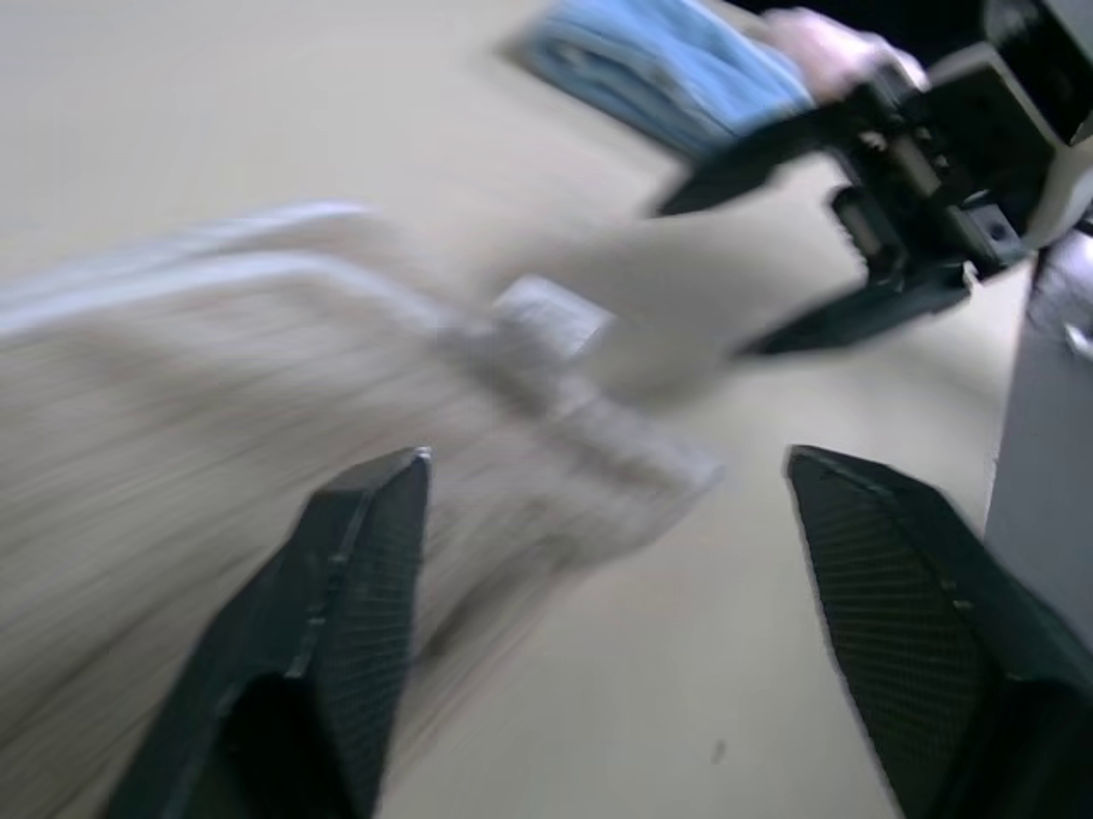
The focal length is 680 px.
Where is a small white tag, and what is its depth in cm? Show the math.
Pixel: (567, 319)
Opposite edges: (512, 285), (592, 338)
Size in pixels = √((592 − 512)² + (338 − 285)²) = 96 px
Actual size ≈ 3.5 cm
Distance = focal length × actual size / size in pixels = 680 × 3.5 / 96 = 24.8 cm
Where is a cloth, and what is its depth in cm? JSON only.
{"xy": [658, 63], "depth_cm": 36.5}
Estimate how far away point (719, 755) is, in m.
0.15
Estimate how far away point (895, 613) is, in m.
0.07
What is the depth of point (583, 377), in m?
0.23
